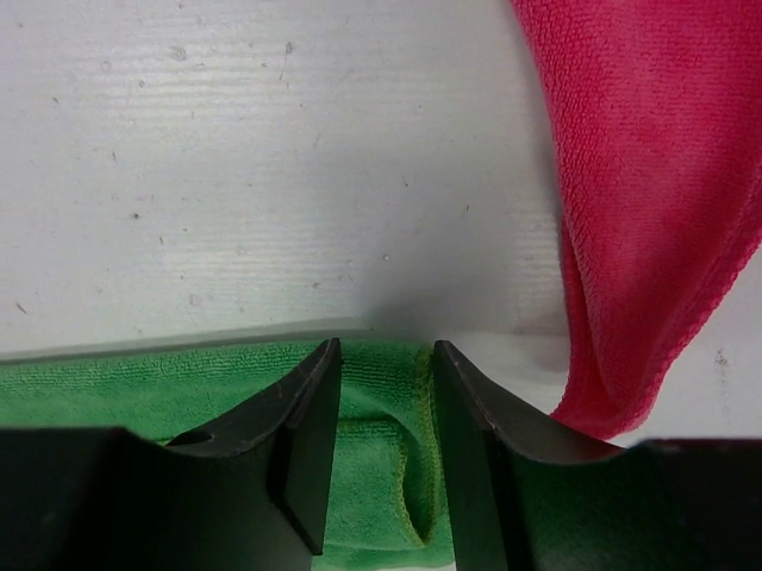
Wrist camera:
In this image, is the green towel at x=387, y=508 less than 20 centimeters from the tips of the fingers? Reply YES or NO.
YES
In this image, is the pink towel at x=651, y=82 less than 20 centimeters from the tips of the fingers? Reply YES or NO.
YES
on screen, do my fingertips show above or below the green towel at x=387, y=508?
above
